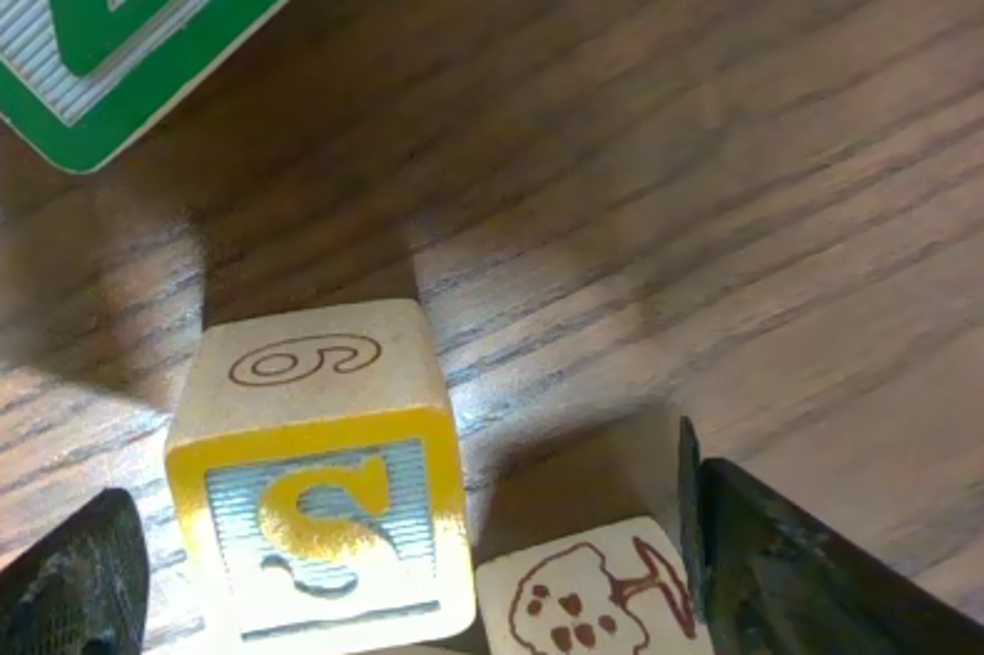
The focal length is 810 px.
> is the wooden cube at (315,459) thinner than 1 centimetre across
no
